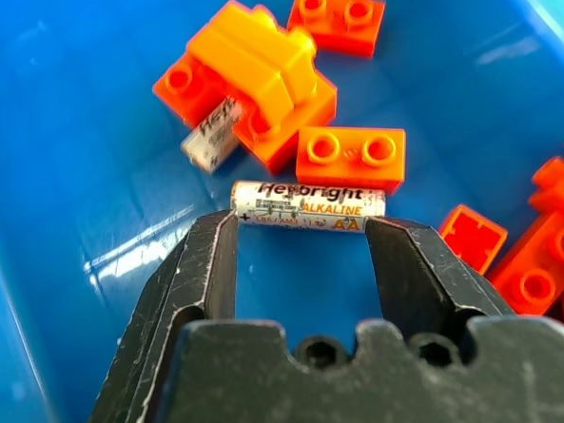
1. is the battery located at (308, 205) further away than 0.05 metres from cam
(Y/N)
Y
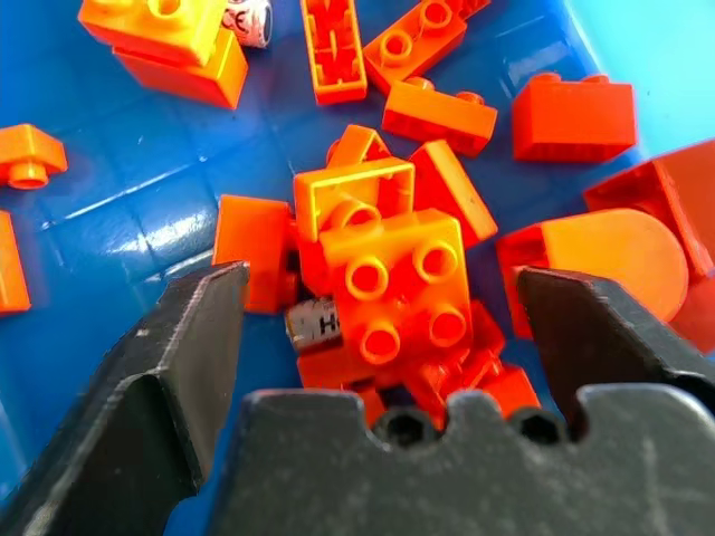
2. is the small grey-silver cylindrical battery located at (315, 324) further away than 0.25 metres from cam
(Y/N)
N
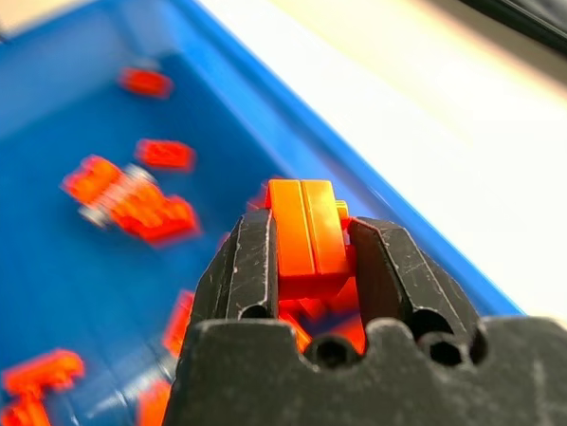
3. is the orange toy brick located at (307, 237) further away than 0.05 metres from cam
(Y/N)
Y
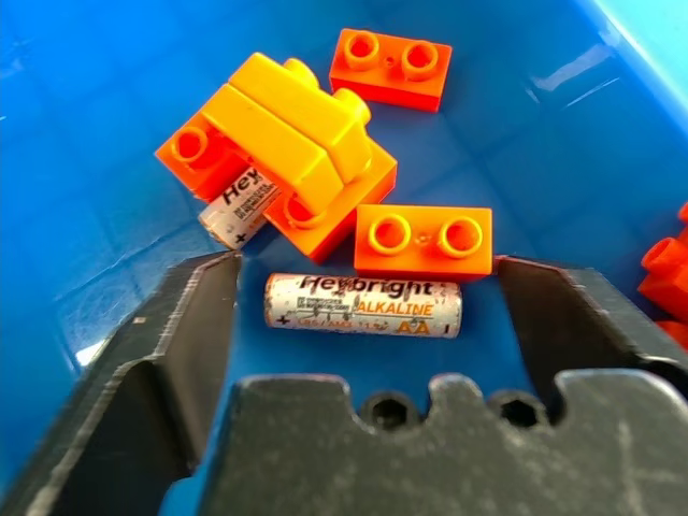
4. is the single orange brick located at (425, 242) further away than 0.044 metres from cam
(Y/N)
Y
